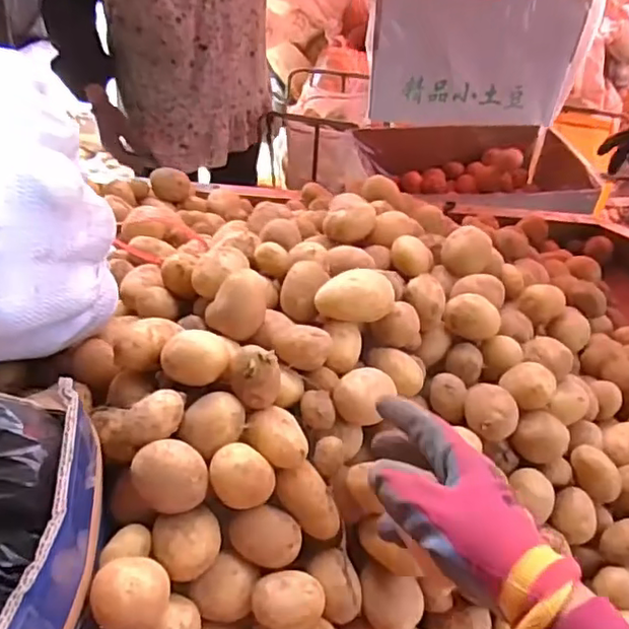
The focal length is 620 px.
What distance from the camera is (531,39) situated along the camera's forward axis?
1.201 m

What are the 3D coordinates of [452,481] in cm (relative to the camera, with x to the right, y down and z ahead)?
(8.4, 10.1, 37.3)

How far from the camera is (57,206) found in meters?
0.418

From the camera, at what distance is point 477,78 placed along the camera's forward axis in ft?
4.129

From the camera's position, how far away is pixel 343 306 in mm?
512

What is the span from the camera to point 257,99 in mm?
1386

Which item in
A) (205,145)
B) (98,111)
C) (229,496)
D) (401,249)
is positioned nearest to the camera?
(229,496)

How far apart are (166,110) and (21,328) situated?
95.2cm

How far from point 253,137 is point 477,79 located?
507mm

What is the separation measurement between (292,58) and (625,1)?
49.86 inches

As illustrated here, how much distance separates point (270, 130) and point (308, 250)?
0.913m

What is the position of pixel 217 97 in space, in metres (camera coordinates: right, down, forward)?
(-0.205, -0.458, 1.307)

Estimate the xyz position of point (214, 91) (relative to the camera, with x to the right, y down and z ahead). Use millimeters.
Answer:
(-209, -466, 1295)

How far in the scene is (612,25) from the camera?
230.6 cm

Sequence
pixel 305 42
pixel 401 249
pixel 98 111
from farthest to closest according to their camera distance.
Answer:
pixel 305 42, pixel 98 111, pixel 401 249

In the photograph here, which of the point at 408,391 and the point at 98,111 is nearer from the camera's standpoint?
the point at 408,391

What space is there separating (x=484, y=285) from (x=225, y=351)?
29.7 centimetres

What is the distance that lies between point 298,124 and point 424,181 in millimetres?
363

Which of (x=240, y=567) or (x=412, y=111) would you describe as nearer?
(x=240, y=567)

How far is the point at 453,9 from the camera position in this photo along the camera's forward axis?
3.902 feet

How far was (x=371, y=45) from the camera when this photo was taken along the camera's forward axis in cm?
125.0

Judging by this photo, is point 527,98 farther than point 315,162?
No

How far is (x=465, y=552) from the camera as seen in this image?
33.9 cm
